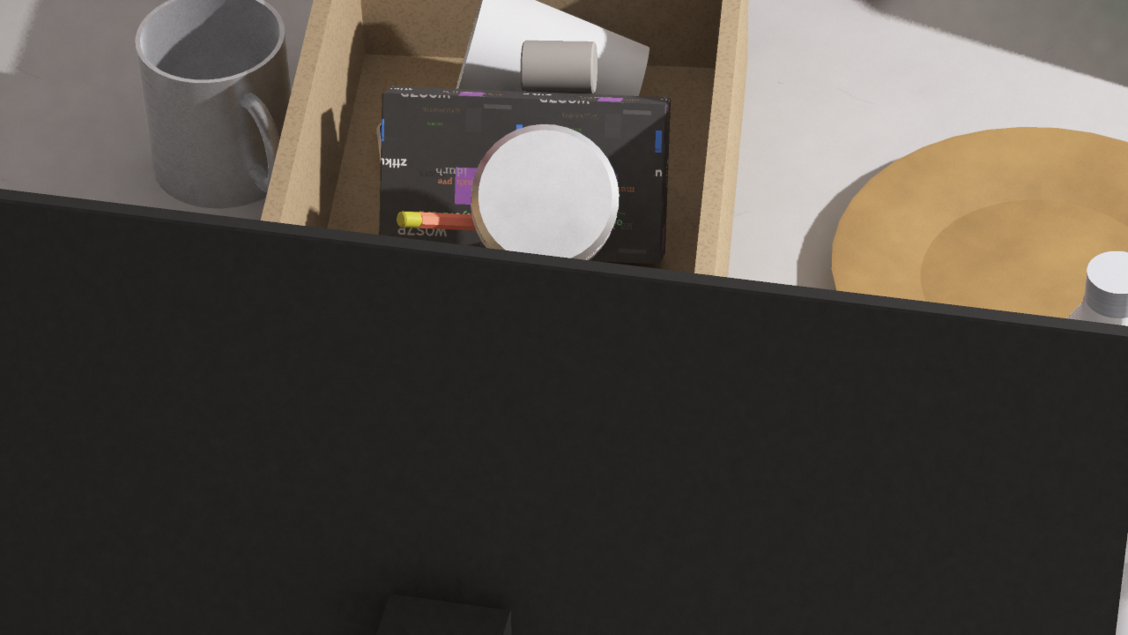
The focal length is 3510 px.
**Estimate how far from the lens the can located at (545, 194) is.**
2.01 m, roughly.

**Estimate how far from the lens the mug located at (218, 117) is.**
2.14 m, roughly.

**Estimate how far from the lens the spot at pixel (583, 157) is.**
2.02 m, roughly.

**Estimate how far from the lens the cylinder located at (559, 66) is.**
2.11 m, roughly.

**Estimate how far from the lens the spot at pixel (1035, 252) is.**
2.13 m, roughly.

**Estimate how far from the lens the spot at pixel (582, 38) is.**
2.18 m, roughly.

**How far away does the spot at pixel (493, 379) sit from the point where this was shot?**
Approximately 1.46 m.

